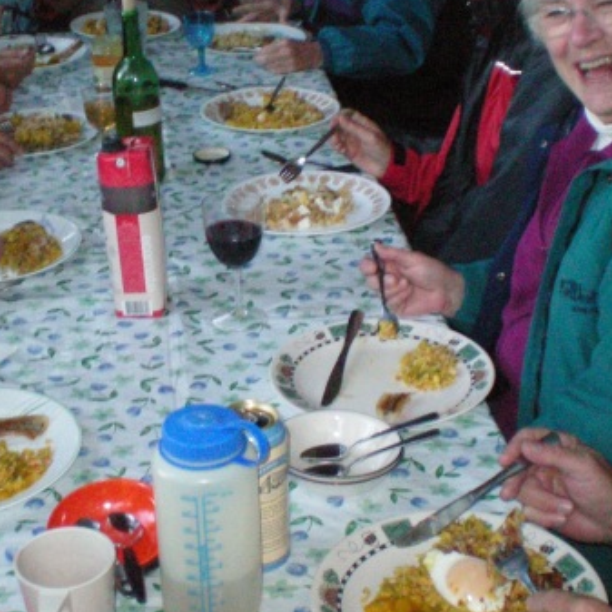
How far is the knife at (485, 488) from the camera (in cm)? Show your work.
Opposite edges: (390, 540), (556, 440)
Physical span across the line of sight ≈ 21.4 cm
Span in pixels = √((556 - 390)² + (540 - 440)²) = 194 px
Focal length ≈ 1020 px
Distance = focal length × physical span / span in pixels = 1020 × 21.4 / 194 = 112.5 cm
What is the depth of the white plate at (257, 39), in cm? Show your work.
Opposite edges: (212, 39), (305, 39)
Physical span across the line of sight ≈ 30.3 cm
Span in pixels = 305 - 212 = 93 px
Distance = focal length × physical span / span in pixels = 1020 × 30.3 / 93 = 332.3 cm
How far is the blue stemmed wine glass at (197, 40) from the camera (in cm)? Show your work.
Opposite edges: (199, 10), (199, 77)
Physical span across the line of sight ≈ 19.3 cm
Span in pixels = 77 - 10 = 67 px
Distance = focal length × physical span / span in pixels = 1020 × 19.3 / 67 = 293.8 cm
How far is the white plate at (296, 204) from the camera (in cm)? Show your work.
Opposite edges: (223, 206), (391, 201)
Physical span across the line of sight ≈ 34.3 cm
Span in pixels = √((391 - 223)² + (206 - 201)²) = 168 px
Distance = focal length × physical span / span in pixels = 1020 × 34.3 / 168 = 208.2 cm
